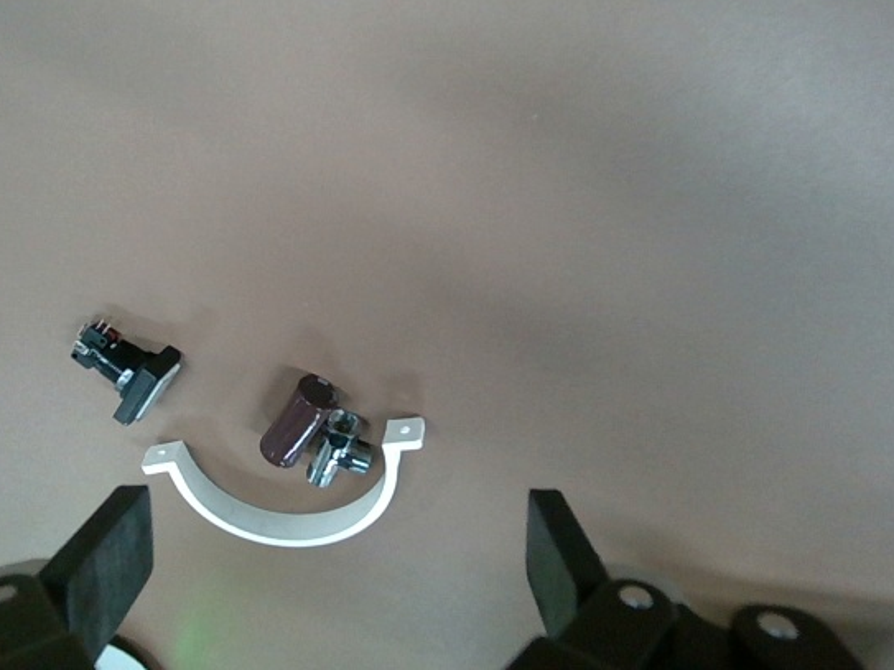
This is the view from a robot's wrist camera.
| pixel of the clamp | x=282, y=521 |
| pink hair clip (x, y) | no pink hair clip in view |
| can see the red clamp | false |
